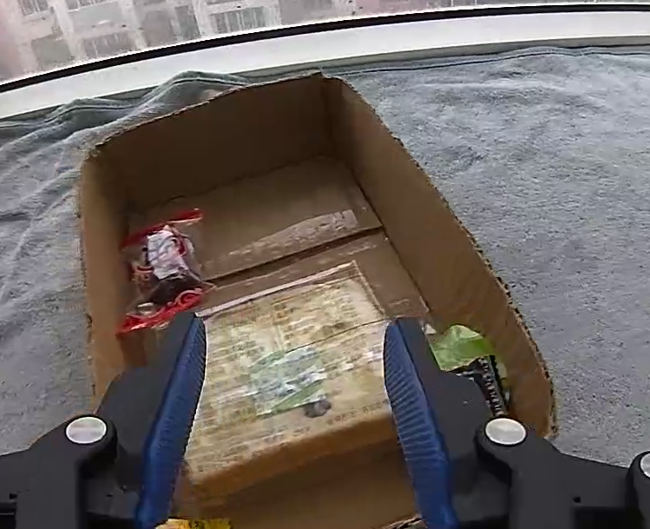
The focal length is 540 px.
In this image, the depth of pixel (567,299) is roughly 28.3 centimeters.
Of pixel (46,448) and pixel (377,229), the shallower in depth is pixel (46,448).
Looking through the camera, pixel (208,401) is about 22.3 centimeters away.
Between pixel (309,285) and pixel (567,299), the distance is 14.9 centimeters.
